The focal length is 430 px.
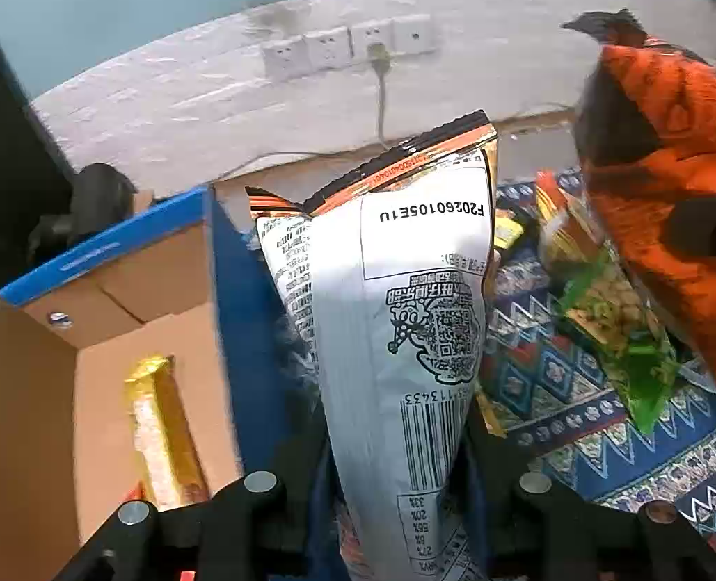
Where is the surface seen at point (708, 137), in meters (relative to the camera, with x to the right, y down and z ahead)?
(0.091, -0.041, 0.079)

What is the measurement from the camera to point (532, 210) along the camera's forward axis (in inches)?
14.14

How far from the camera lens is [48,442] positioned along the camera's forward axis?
10.87 inches

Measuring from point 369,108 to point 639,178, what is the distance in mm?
860

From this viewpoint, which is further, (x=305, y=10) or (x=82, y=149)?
(x=82, y=149)

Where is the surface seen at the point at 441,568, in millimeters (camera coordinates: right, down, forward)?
(18, 65, 83)

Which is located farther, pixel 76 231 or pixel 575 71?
pixel 575 71

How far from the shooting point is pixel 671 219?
105mm

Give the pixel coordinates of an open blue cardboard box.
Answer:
[98,268]

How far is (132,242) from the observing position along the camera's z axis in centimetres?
27.7

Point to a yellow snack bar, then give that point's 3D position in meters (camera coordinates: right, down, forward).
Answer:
(161, 435), at (-0.141, 0.101, 0.267)

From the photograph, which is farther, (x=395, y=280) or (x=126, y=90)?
(x=126, y=90)

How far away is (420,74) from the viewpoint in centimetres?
82.4

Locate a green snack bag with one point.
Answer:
(627,338)

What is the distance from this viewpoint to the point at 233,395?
0.19 meters

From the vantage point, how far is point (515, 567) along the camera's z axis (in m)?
0.06

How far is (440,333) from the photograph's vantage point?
0.09m

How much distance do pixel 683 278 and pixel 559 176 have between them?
29.1cm

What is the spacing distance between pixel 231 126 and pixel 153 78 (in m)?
0.21

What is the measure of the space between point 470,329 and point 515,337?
24.4 cm

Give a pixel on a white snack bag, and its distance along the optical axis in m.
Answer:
(404, 324), 0.091 m
